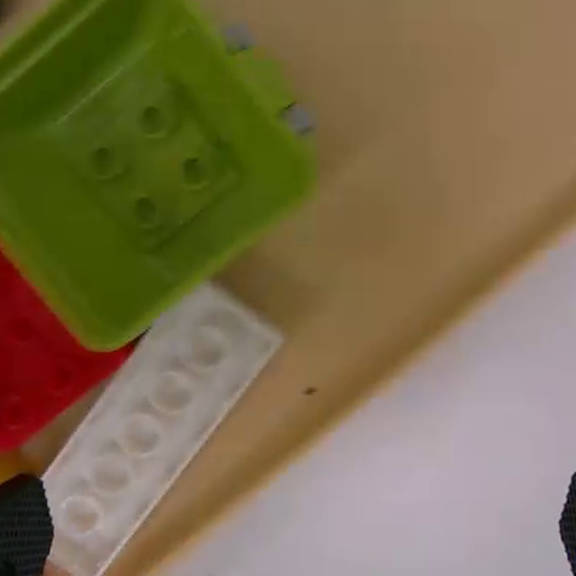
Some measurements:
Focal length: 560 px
**Which half of the photo could you skip when looking for the open green block seen at [124, 167], left or right?
A. left B. right**
B.

**To make the centring error on the open green block seen at [124, 167] worse, should the camera be rotated right or left?
A. right B. left**
A.

**To push the long white block seen at [158, 415] off the nearer of the photo's left and right edges, which side of it do I poke, left or right?
A. left B. right**
B.

